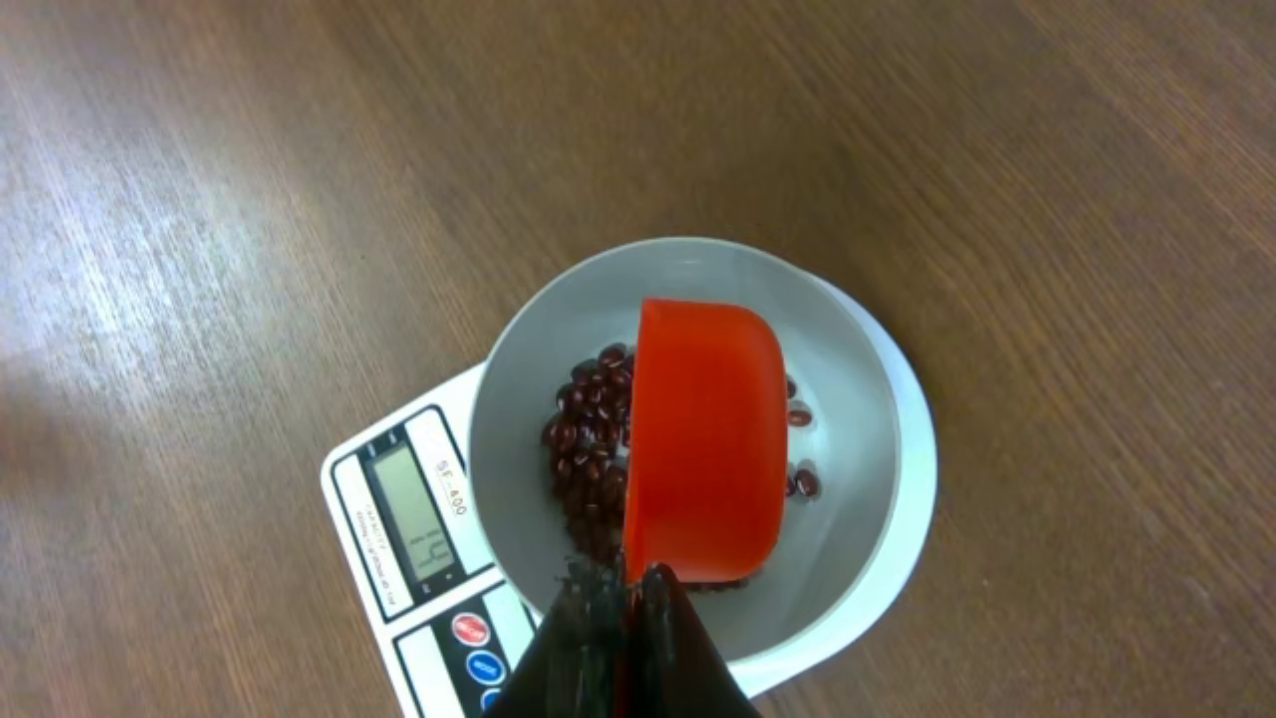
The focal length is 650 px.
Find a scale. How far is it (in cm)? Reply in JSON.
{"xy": [449, 617], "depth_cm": 24.0}
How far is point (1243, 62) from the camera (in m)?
0.272
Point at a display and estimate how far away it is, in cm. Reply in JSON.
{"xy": [401, 479], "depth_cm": 25.4}
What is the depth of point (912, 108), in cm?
28.5
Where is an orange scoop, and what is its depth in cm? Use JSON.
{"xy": [710, 399], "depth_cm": 11.0}
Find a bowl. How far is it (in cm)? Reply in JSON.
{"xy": [579, 318], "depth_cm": 20.5}
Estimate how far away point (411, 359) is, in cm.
28.6
